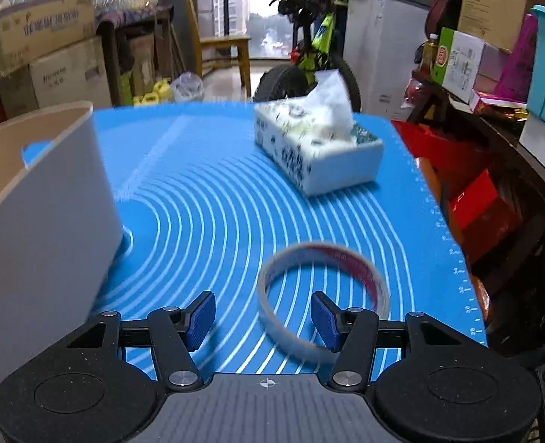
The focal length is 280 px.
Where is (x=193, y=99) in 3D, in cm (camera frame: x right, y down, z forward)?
(-46.7, -73.3, 151.4)

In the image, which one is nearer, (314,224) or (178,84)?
(314,224)

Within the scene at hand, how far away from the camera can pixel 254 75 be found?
232.2 cm

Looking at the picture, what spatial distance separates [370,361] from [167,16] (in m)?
1.89

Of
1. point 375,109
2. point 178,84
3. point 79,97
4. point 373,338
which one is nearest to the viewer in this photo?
point 373,338

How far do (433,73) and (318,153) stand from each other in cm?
87.0

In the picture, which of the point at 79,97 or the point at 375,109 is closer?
the point at 79,97

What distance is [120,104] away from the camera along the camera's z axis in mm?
1052

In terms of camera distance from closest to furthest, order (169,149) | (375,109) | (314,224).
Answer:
(314,224), (169,149), (375,109)

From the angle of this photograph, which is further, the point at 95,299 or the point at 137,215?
the point at 137,215

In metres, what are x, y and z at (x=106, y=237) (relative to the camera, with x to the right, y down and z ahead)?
(-0.122, 0.010, 0.178)

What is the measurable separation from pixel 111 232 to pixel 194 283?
0.251ft

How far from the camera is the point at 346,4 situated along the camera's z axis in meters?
1.27

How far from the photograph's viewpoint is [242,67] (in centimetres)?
167.1

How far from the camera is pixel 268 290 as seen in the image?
0.19 m

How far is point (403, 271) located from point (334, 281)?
0.06 m

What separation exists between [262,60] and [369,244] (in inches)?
119.16

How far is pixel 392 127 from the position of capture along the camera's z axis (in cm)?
40.8

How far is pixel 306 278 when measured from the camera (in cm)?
19.6

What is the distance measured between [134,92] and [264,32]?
193.7 centimetres

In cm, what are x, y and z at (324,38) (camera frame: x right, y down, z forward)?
(19.8, -69.7, 87.8)

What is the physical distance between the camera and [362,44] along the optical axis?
1175mm

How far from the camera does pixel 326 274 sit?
0.651 ft
